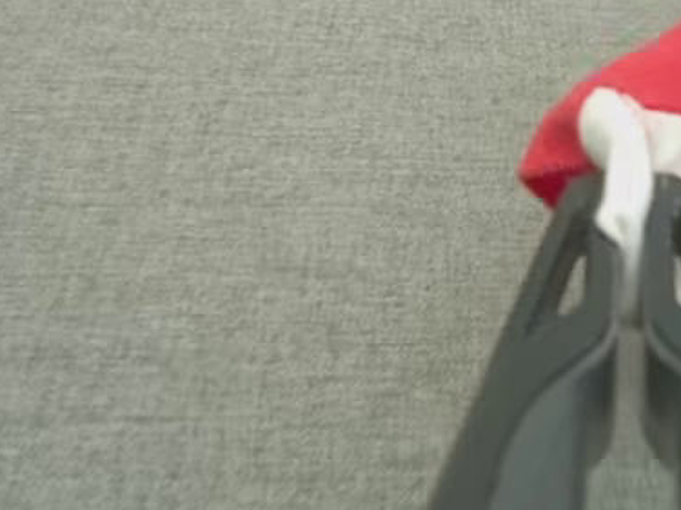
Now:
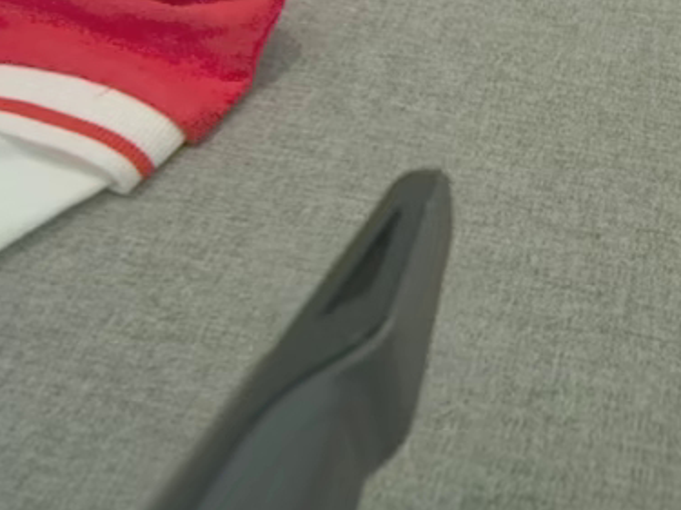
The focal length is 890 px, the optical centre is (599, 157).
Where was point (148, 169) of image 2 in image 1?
out of view
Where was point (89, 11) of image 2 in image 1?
out of view
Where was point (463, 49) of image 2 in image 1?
out of view
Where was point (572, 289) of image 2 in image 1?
out of view
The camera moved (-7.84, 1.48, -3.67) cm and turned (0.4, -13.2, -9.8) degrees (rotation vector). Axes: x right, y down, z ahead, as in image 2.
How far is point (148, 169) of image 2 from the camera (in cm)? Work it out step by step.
In image 1: out of view, so can't triangulate
Depth ≈ 18.2 cm
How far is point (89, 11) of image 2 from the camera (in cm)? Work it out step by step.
In image 1: out of view, so can't triangulate
Depth ≈ 19.2 cm
